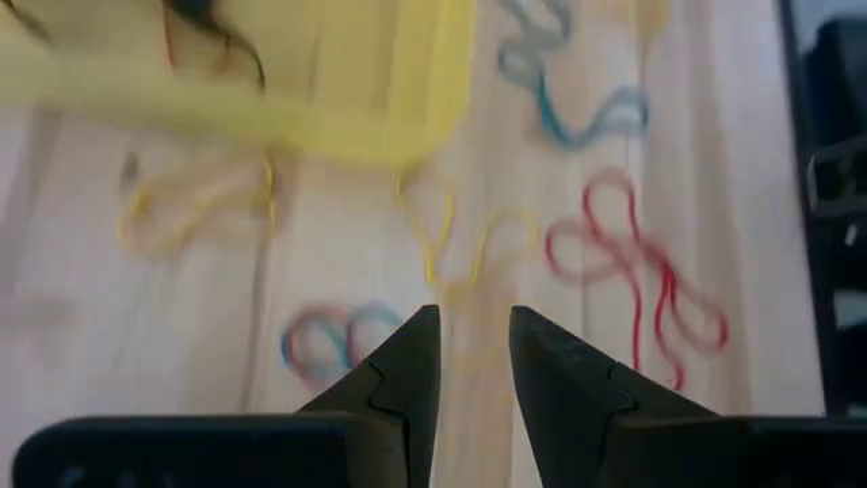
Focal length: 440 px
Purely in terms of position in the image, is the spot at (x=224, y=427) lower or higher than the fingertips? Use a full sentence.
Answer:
In the image, the spot at (x=224, y=427) appears lower than the fingertips.
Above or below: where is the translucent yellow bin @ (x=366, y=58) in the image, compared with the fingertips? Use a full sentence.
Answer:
The translucent yellow bin @ (x=366, y=58) appears above the fingertips in the image.
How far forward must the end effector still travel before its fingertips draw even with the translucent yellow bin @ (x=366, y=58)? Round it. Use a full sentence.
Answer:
The gripper's remaining advance to be level with the translucent yellow bin @ (x=366, y=58) is 19 cm.
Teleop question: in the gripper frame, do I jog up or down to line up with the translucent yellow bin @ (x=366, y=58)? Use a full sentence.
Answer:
For pointing at the translucent yellow bin @ (x=366, y=58), the required vertical shift in the gripper's frame is up.
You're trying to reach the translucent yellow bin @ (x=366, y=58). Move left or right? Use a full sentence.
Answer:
Relative to the gripper, the translucent yellow bin @ (x=366, y=58) is on the left.
